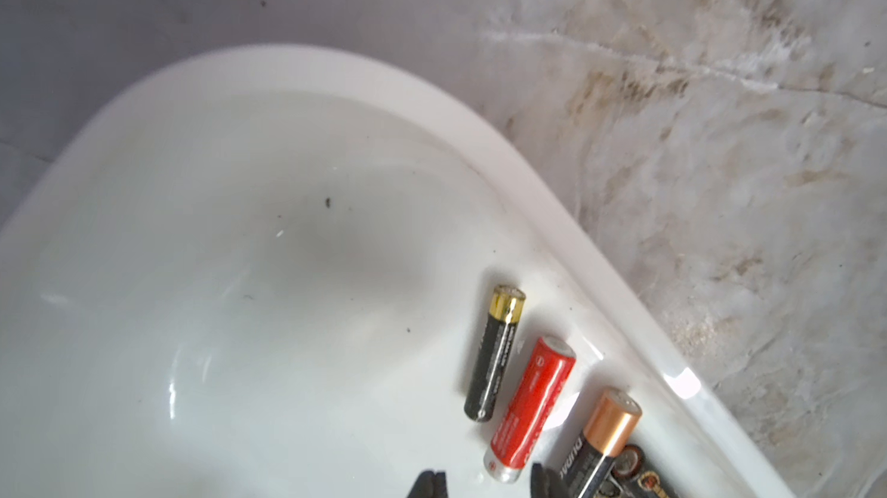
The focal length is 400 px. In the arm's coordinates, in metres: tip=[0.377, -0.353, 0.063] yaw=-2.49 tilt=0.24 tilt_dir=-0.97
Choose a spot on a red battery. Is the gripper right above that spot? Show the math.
Red battery: at (529, 407)
Where the gripper would land: (490, 390)
Error right in the image ≈ 0.013 m
Error up in the image ≈ -0.005 m
Image right, in the arm's axes = (cos(yaw), sin(yaw)) = (cos(-2.49), sin(-2.49)) = (-0.795, -0.606)
Image up, in the arm's axes = (-sin(yaw), cos(yaw)) = (0.606, -0.795)
Move = error right × image right + error up × image up = 0.013 × (-0.795, -0.606) + (-0.005) × (0.606, -0.795) = (-0.013, -0.004) m
Goal = tip + move = (0.377, -0.353) + (-0.013, -0.004) = (0.364, -0.357) m
Length of the move = √((-0.013)² + (-0.004)²) = 0.014 m
Lined up (within 0.02 m)? 0.014 < 0.02, so yes
